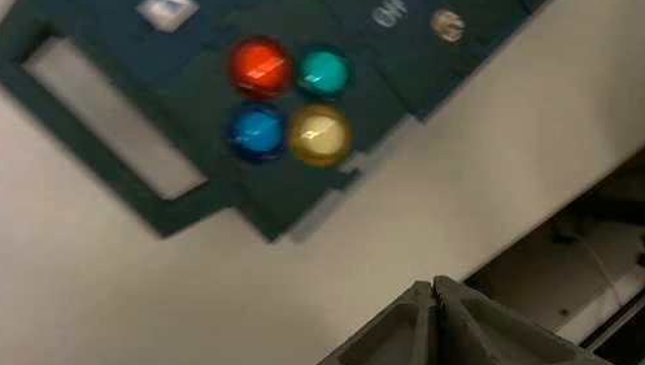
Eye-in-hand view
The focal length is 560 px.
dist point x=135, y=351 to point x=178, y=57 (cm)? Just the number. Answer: 20.2
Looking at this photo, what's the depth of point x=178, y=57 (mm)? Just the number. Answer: 291
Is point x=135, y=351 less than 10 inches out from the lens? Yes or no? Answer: No.
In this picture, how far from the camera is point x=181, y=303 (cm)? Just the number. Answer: 38.7
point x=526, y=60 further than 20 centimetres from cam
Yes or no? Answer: Yes.
